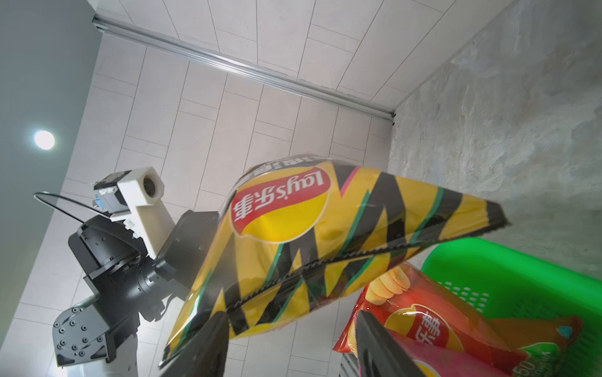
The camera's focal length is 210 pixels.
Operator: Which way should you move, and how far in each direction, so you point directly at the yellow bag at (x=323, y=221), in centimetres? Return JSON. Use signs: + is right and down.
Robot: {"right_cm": 1.4, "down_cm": -3.5}
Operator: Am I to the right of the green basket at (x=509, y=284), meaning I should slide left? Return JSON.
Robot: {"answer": false}
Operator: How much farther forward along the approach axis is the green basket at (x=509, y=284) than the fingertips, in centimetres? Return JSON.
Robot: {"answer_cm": 12.7}
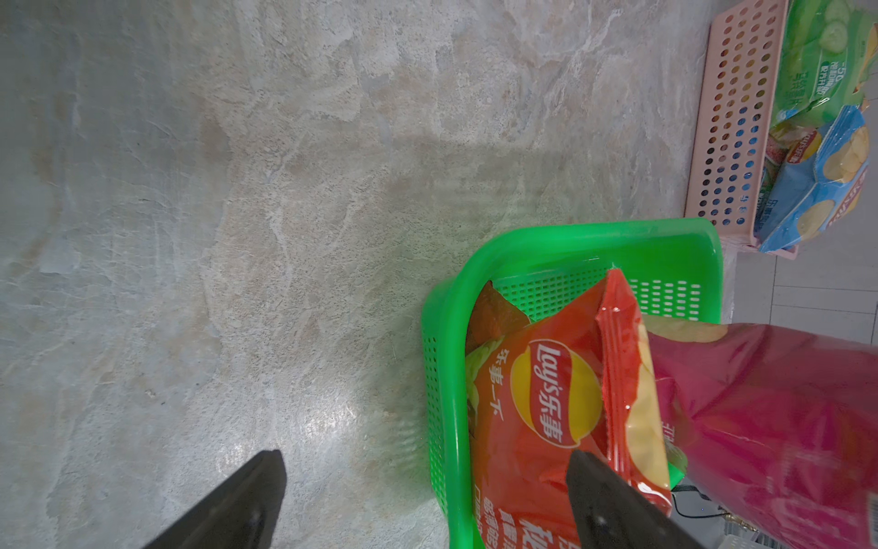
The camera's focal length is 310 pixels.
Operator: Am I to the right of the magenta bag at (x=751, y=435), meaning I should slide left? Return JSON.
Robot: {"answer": false}
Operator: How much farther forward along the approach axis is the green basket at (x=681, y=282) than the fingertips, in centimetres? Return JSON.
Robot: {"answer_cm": 26.1}
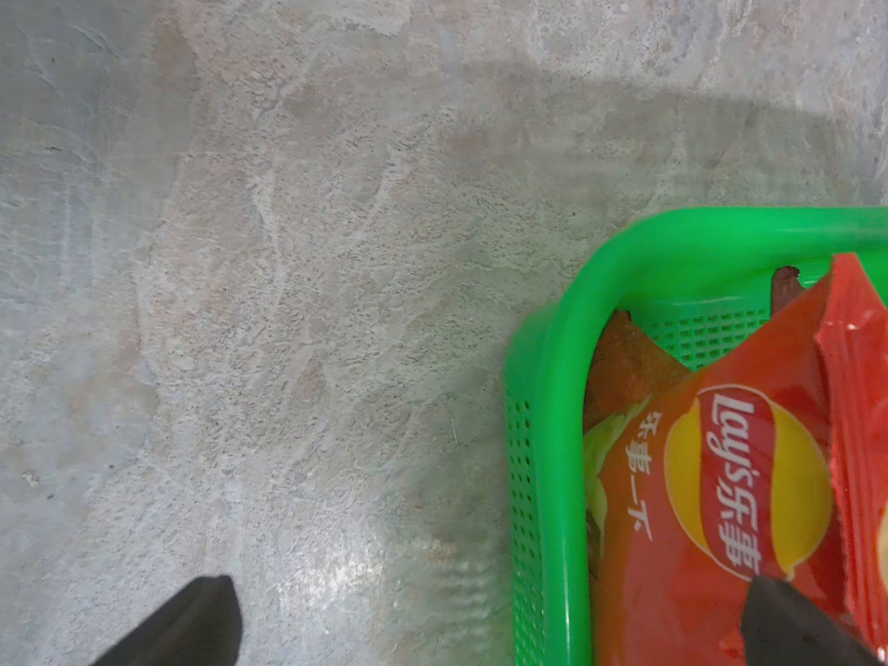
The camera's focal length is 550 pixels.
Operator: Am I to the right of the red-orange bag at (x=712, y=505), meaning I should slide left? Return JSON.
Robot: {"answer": false}
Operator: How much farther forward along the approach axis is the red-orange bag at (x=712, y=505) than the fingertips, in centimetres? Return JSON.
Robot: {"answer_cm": 3.8}
